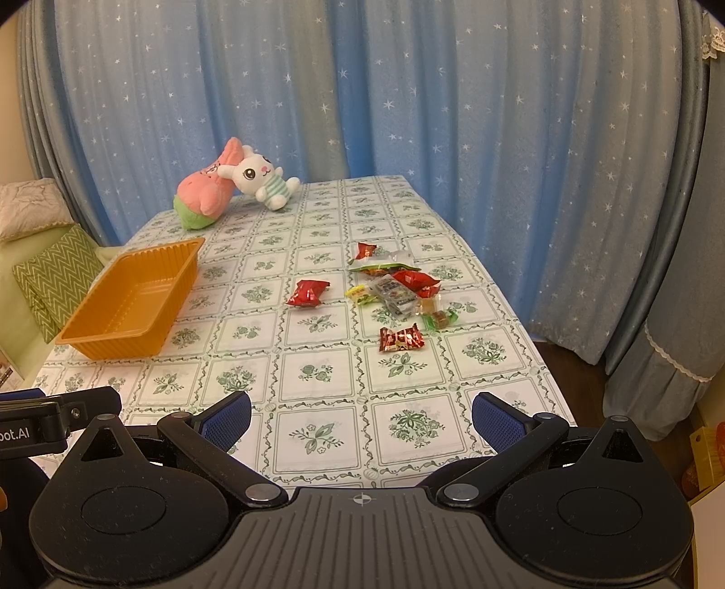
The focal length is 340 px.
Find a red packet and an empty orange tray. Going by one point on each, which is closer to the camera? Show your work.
Red packet: at (311, 292), depth ≈ 47.2 cm
Empty orange tray: at (136, 301), depth ≈ 54.3 cm
Depths: 47.2 < 54.3
Closer: red packet
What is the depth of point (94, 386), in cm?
38.3
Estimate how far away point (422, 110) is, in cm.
85.2
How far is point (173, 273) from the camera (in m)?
0.588
